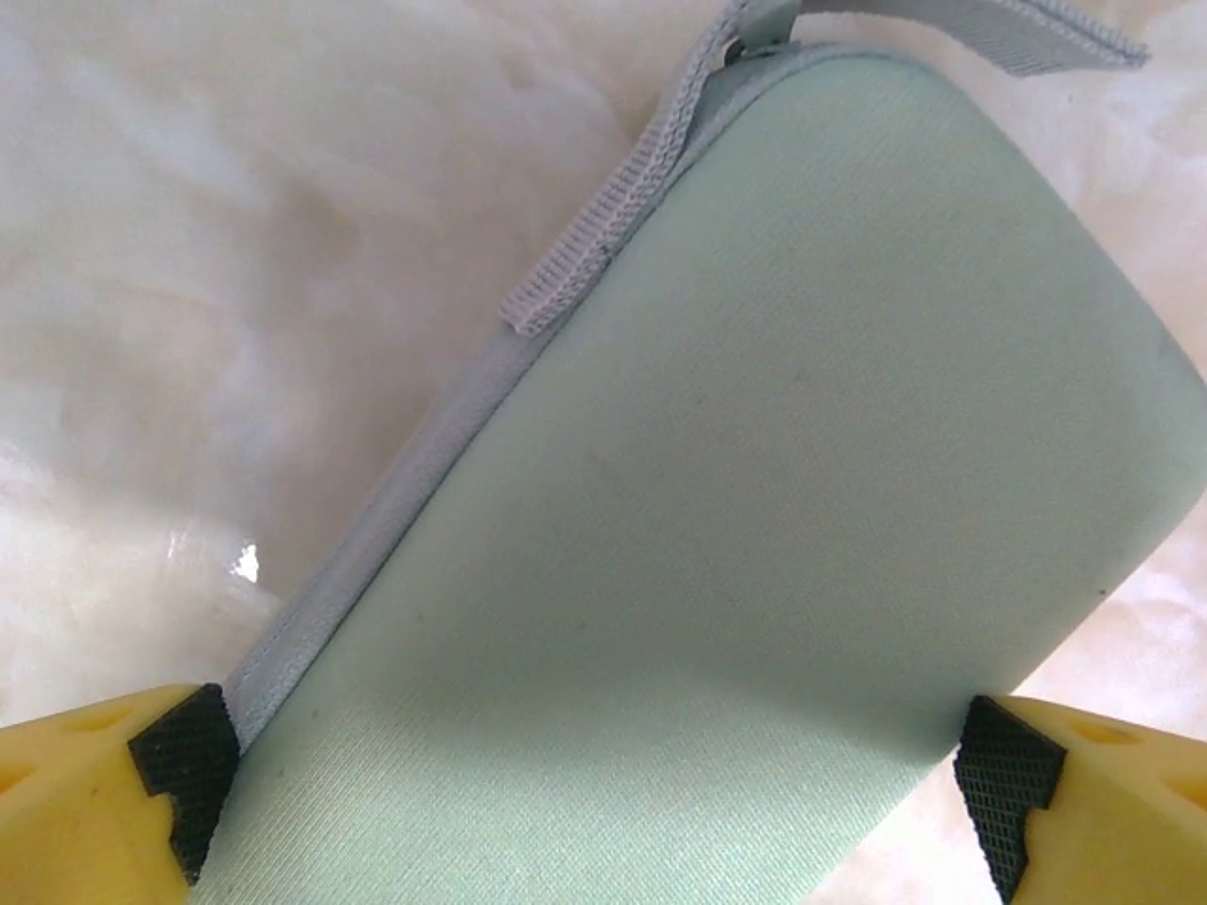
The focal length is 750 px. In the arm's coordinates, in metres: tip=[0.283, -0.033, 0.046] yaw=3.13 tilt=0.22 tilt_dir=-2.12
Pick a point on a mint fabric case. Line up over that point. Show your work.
Mint fabric case: pixel (755, 474)
Where the gripper would land: (597, 729)
Error right in the picture ≈ 0.020 m
Error up in the picture ≈ 0.031 m
Picture right, in the arm's axes = (cos(yaw), sin(yaw)) = (cos(3.13), sin(3.13)) = (-1.000, 0.012)
Picture up, in the arm's axes = (-sin(yaw), cos(yaw)) = (-0.012, -1.000)
Move = error right * picture right + error up * picture up = 0.020 * (-1.000, 0.012) + 0.031 * (-0.012, -1.000) = (-0.020, -0.031) m
Target = tip + move = (0.283, -0.033) + (-0.020, -0.031) = (0.263, -0.064) m
Length of the move = sqrt((-0.020)^2 + (-0.031)^2) = 0.037 m
Lined up to begin with (within 0.02 m)? 0.037 >= 0.02, so no
